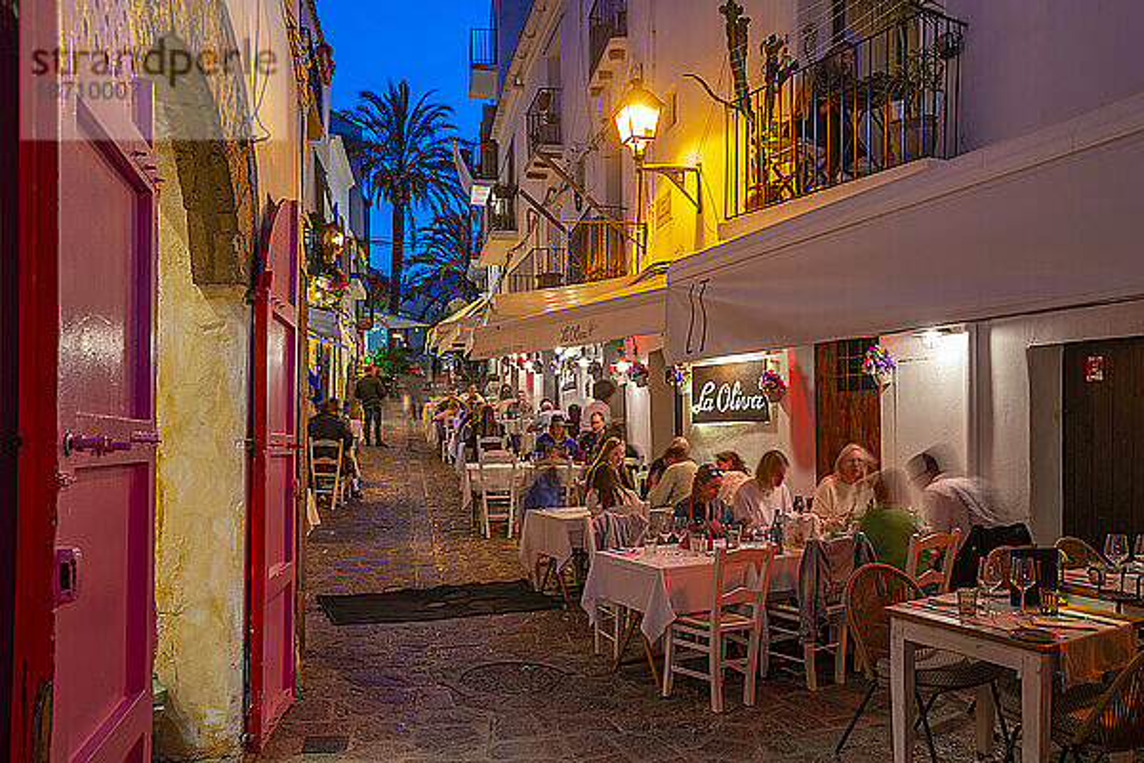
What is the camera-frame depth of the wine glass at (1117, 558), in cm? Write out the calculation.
Opposite edges: (1118, 533), (1118, 589)
Physical span parallel to the image plane: about 35.3 cm
Apparent span = 589 - 533 = 56 px
Focal length: about 950 px
Depth = focal length * physical span / apparent span = 950 * 35.3 / 56 = 598.8 cm
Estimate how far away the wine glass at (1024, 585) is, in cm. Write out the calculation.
Opposite edges: (1023, 556), (1023, 610)
Physical span parallel to the image plane: about 27.3 cm
Apparent span = 610 - 556 = 54 px
Depth = focal length * physical span / apparent span = 950 * 27.3 / 54 = 480.3 cm
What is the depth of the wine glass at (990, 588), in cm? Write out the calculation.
Opposite edges: (990, 555), (983, 614)
Physical span parallel to the image plane: about 32.2 cm
Apparent span = sqrt((990 - 983)^2 + (614 - 555)^2) = 59 px
Depth = focal length * physical span / apparent span = 950 * 32.2 / 59 = 518.5 cm
